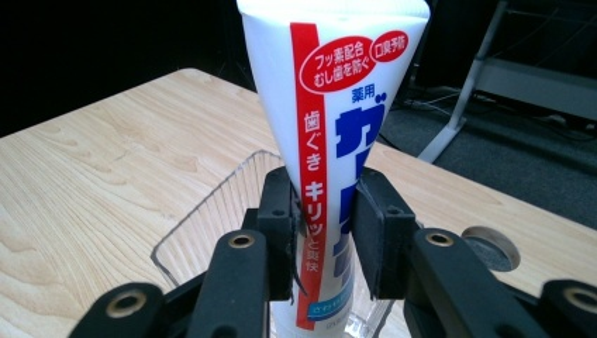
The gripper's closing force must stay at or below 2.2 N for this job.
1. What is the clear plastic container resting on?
It is resting on the light wooden table.
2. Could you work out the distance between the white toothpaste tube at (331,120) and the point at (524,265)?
Roughly 11 inches in a straight line.
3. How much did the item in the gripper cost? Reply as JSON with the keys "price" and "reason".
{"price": null, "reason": "The photo does not show what the item cost."}
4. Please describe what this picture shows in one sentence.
A black gripper holds a white toothpaste tube with red and blue Japanese lettering above a light wooden table, with a clear plastic container behind it.
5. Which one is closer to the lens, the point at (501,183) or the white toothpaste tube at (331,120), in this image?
The white toothpaste tube at (331,120), I think.
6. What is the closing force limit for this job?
2.2 N
